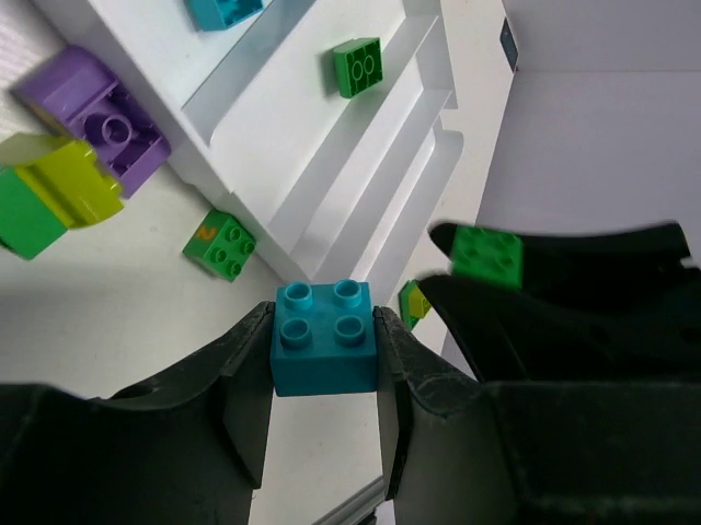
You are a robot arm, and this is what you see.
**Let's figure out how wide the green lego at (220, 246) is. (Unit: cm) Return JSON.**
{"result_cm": 3.5}

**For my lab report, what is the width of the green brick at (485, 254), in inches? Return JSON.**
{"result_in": 1.3}

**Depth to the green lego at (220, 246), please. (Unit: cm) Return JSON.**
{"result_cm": 25.8}

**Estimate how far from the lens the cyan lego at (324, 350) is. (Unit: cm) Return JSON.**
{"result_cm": 12.3}

